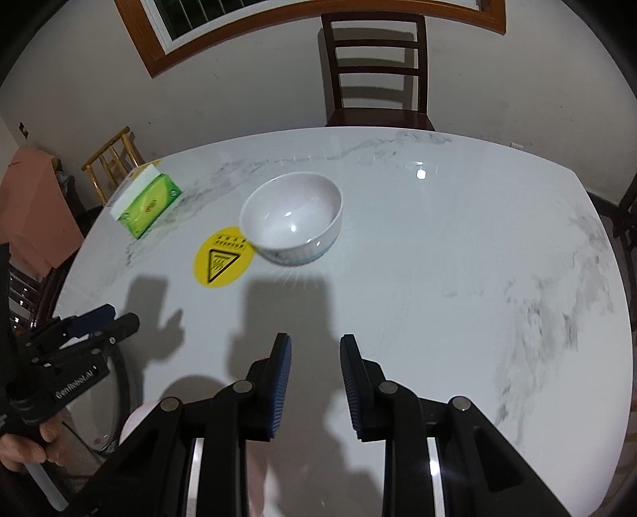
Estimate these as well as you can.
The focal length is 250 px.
Q1. Which has the larger depth value, the spot at pixel (477, 332) or the spot at pixel (218, 100)?
A1. The spot at pixel (218, 100).

Q2. Please verify whether the lens is less than 500 millimeters from the spot at pixel (386, 238). Answer yes or no.
A2. Yes.

Q3. Next: depth of the spot at pixel (366, 146) minus depth of the spot at pixel (309, 404). I need it in millimetres.
A3. 171 millimeters.

Q4. How far away from the viewer does the spot at pixel (408, 169) sit? I need it in millimetres.
A4. 334 millimeters.

Q5. Tell me how far into the scene the spot at pixel (117, 311) sits, measured from the camera. I need it in millimetres.
A5. 317 millimeters.

Q6. The spot at pixel (408, 169) is how far from the spot at pixel (309, 404)? I need it in millimetres.
A6. 347 millimeters.

